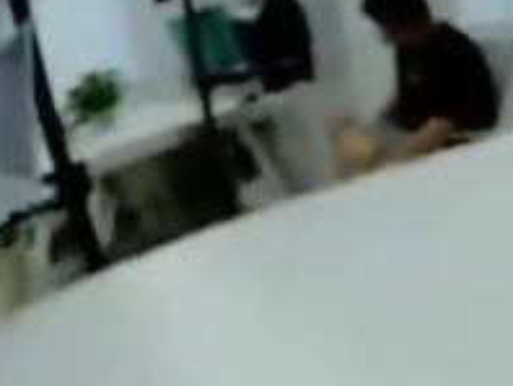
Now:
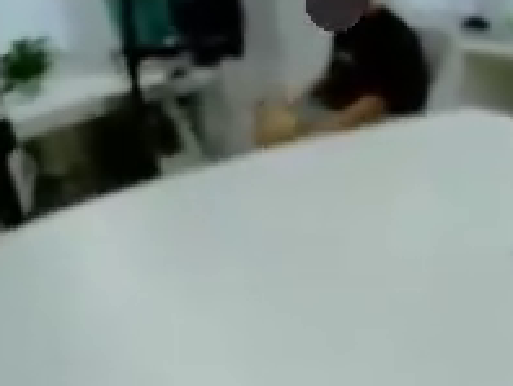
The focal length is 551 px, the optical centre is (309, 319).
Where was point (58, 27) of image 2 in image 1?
[126, 57]
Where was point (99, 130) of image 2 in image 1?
[176, 161]
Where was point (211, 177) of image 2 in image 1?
[287, 214]
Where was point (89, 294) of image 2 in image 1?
[171, 343]
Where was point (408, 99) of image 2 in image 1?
[477, 119]
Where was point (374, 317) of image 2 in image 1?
[451, 363]
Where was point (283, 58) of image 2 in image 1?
[353, 77]
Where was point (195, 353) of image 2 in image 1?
out of view
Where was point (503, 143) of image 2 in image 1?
out of view
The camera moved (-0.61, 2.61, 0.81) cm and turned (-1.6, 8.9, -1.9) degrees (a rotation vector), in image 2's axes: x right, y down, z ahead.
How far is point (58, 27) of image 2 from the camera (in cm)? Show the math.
Match in image 1: (126, 57)
Lens distortion: too large to triangulate
Depth by eye ≈ 329.8 cm
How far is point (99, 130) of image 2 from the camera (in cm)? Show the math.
Match in image 1: (176, 161)
Lens distortion: too large to triangulate
Depth by eye ≈ 224.0 cm
